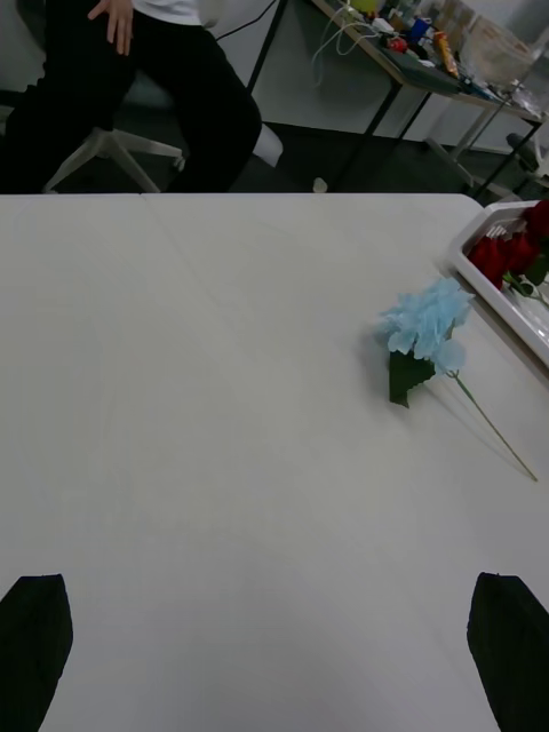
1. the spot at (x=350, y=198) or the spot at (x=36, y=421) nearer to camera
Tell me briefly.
The spot at (x=36, y=421) is in front.
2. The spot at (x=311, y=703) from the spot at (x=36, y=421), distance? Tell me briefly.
Just about 281 millimeters.
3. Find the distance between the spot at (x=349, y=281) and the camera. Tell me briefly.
Maybe 633 millimeters.
